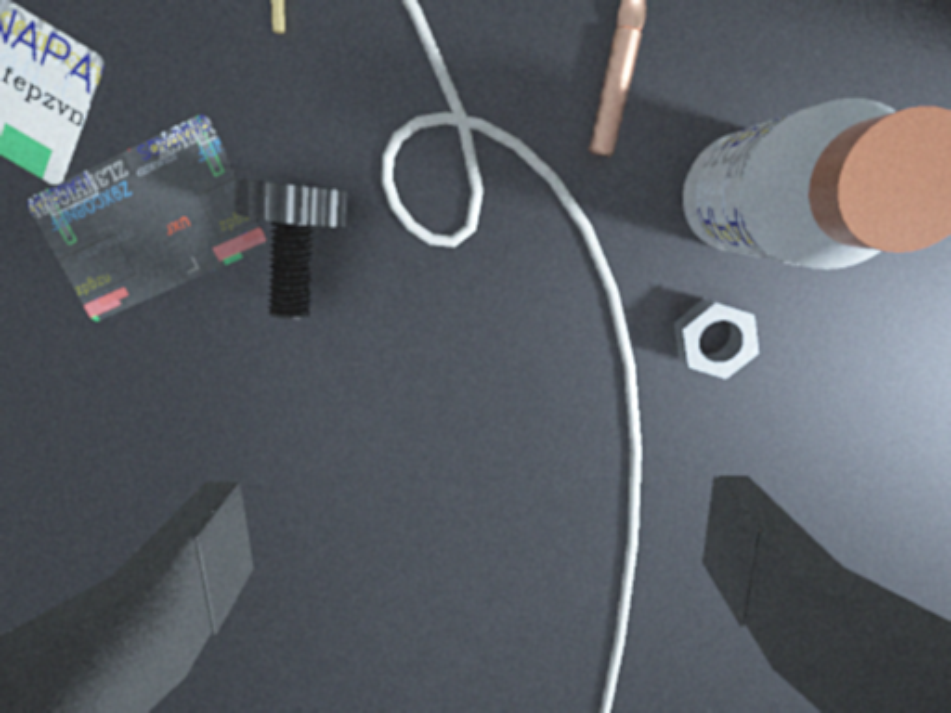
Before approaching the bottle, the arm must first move 79 millimeters right and 72 millimeters up.
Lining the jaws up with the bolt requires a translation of 66 millimeters left and 53 millimeters up.
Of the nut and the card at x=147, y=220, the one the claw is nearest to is the nut.
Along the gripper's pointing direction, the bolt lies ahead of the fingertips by 98 millimeters.
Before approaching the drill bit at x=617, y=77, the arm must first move 49 millimeters right and 106 millimeters up.
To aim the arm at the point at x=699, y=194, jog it 77 millimeters right and 68 millimeters up.
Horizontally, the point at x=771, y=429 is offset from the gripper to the right.
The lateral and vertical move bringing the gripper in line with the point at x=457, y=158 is 7 millimeters left and 80 millimeters up.
